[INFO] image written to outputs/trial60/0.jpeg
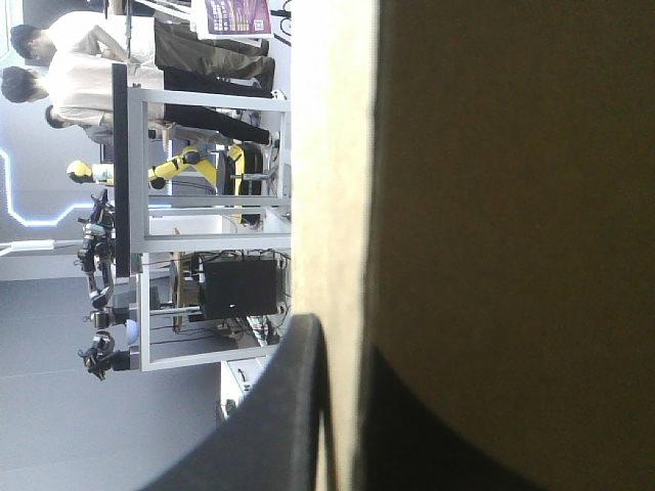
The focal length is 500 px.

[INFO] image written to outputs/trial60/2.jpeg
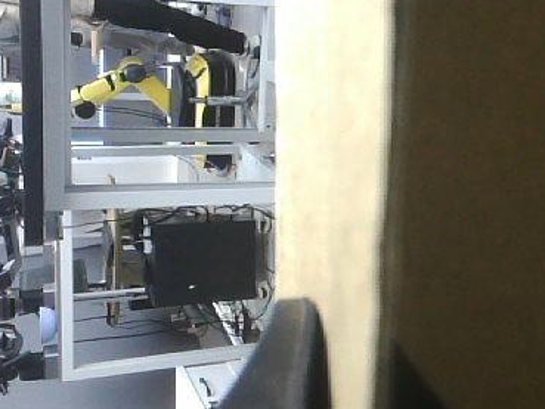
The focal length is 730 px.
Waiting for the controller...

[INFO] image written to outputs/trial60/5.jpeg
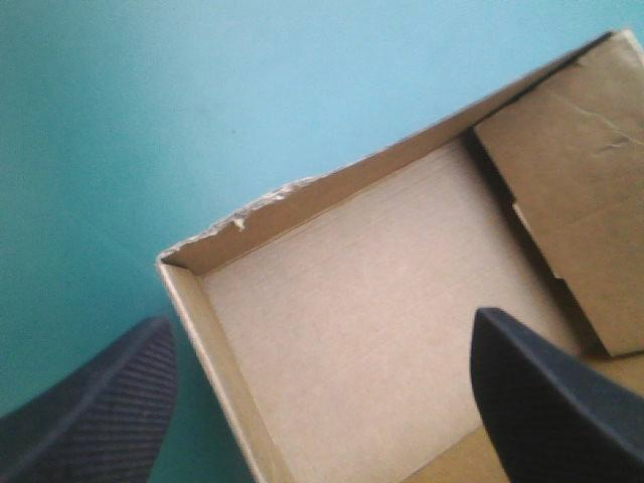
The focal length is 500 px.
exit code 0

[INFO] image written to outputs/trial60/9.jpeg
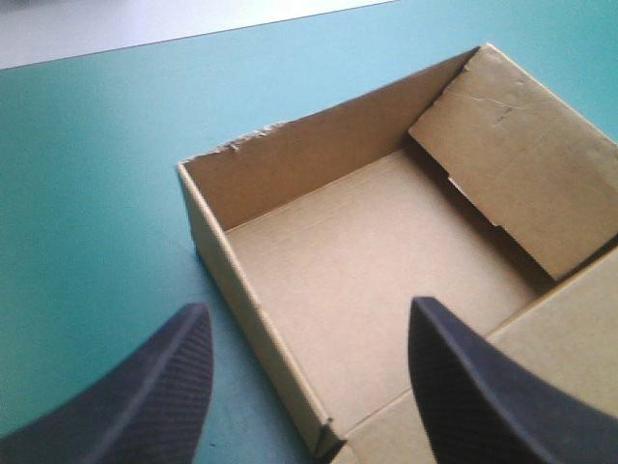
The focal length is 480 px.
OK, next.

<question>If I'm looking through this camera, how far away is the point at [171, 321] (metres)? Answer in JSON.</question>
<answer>{"value_m": 0.106}</answer>
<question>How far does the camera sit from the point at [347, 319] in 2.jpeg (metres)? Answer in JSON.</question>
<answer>{"value_m": 0.098}</answer>
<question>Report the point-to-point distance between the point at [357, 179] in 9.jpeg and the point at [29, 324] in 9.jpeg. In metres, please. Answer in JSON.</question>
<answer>{"value_m": 0.276}</answer>
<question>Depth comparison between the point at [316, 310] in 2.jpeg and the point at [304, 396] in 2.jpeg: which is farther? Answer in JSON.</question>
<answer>{"value": "point at [316, 310] in 2.jpeg"}</answer>
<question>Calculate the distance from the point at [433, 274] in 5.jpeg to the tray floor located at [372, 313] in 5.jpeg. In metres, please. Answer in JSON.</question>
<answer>{"value_m": 0.045}</answer>
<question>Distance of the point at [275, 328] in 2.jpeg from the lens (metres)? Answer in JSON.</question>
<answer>{"value_m": 0.107}</answer>
